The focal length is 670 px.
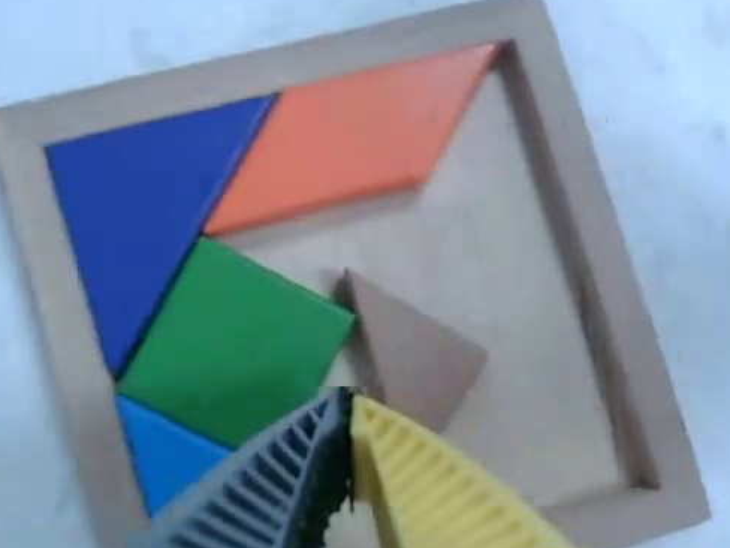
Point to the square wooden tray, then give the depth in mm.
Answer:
(588, 231), 151 mm

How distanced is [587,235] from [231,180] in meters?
0.08

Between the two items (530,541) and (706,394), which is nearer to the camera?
(530,541)

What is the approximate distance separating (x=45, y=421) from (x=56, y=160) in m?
0.05

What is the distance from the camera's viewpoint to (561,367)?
0.497 feet

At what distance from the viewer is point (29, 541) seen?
0.14 m

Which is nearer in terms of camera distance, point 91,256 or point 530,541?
point 530,541

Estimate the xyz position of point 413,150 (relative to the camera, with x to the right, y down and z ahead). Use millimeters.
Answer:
(11, -27, 147)

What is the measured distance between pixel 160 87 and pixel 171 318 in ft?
0.16

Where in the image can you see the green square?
(234,343)

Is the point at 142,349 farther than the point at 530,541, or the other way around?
the point at 142,349

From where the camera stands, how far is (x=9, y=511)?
14.2cm

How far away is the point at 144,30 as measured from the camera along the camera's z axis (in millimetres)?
155

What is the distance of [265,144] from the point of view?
5.68 inches

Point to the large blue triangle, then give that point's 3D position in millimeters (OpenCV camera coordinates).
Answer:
[138,207], at (-46, -14, 141)

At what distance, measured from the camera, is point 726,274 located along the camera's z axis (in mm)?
158

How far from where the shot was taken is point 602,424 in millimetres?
150

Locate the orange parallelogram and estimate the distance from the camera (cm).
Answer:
(353,134), 14.6 cm

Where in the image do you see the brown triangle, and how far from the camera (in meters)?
(413, 352), 0.150 meters

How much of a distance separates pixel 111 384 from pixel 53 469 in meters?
0.02

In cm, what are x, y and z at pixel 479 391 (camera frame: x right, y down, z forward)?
(2.6, 2.6, 15.0)

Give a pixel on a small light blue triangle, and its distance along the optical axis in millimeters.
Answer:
[168,448], 136 millimeters

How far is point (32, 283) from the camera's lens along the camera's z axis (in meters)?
0.14
